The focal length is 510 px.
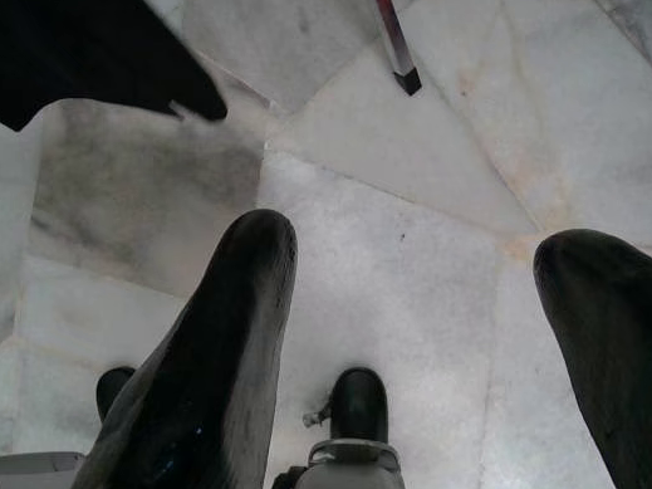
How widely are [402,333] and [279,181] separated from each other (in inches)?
9.90

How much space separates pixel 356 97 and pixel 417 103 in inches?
3.15

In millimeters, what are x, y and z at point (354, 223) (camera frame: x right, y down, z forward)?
(37, -27, 648)

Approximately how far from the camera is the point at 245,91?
2.186ft

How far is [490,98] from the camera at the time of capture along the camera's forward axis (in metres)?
0.648

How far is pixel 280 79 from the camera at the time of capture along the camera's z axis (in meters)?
0.664

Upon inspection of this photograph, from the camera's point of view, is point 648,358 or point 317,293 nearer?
point 648,358

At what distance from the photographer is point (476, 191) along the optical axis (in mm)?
641

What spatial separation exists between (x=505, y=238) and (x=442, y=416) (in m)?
0.239

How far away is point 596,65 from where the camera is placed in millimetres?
646

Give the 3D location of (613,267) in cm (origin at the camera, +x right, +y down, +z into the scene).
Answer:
(4.6, 0.4, 7.9)

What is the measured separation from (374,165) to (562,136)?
0.244 meters

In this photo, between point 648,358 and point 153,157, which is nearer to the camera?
point 648,358

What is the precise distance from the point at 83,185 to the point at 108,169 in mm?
40

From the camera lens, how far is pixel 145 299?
65.9 cm

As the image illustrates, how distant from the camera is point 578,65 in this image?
0.647 meters

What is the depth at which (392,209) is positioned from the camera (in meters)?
0.646

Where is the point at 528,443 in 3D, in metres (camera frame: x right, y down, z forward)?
(0.252, 0.248, 0.615)

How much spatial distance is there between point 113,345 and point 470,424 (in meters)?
0.469

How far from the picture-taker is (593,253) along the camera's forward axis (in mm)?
84
